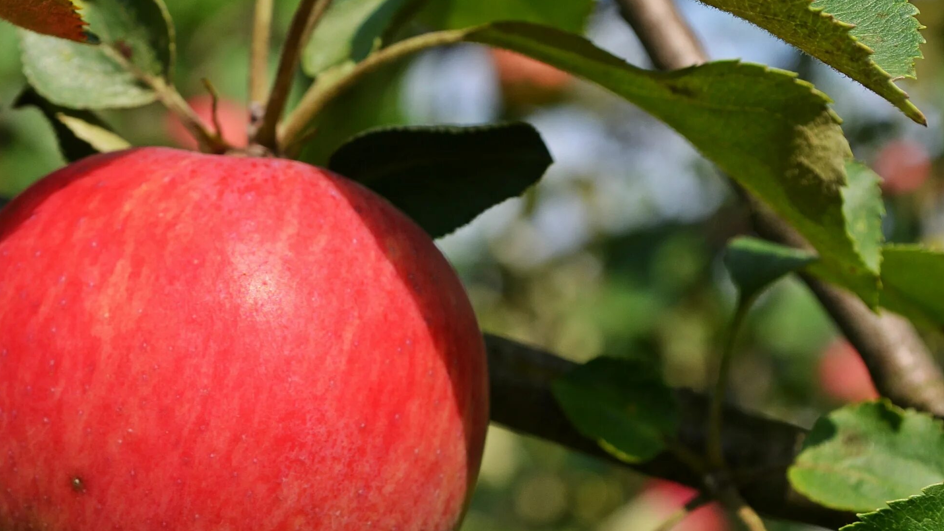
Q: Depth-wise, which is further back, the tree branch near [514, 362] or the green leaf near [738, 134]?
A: the tree branch
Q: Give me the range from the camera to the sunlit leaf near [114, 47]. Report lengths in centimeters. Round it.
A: 28 centimeters
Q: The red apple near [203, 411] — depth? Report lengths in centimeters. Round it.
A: 22 centimeters
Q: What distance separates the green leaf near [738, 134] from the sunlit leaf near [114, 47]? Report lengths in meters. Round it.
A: 0.09 meters
